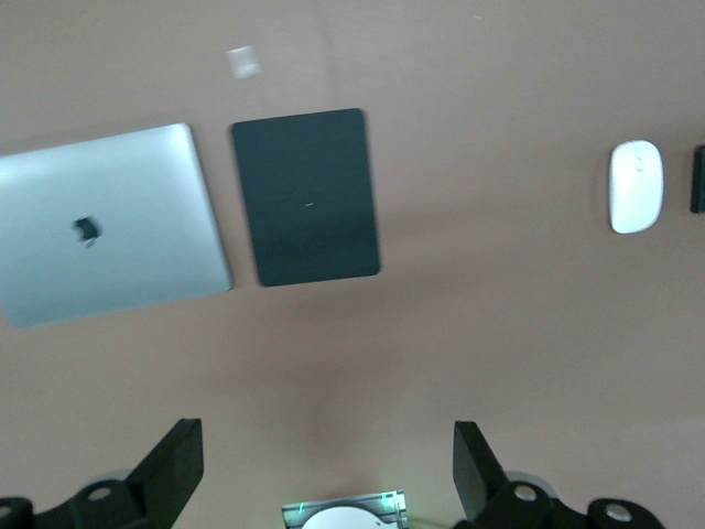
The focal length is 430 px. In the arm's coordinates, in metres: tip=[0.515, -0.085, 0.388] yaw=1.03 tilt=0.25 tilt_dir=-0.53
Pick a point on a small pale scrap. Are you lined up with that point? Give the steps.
Small pale scrap: at (246, 66)
Going straight down, the gripper lands at: (345, 215)
Error right in the picture ~ -0.108 m
Error up in the picture ~ 0.173 m
Picture right, in the arm's axes = (cos(yaw), sin(yaw)) = (cos(1.03), sin(1.03)) = (0.515, 0.857)
Picture up, in the arm's axes = (-sin(yaw), cos(yaw)) = (-0.857, 0.515)
Move = error right * picture right + error up * picture up = -0.108 * (0.515, 0.857) + 0.173 * (-0.857, 0.515) = (-0.204, -0.003) m
Target = tip + move = (0.515, -0.085) + (-0.204, -0.003) = (0.311, -0.088) m
Length of the move = sqrt((-0.204)**2 + (-0.003)**2) = 0.204 m
Lined up (within 0.02 m)? 0.204 >= 0.02, so no
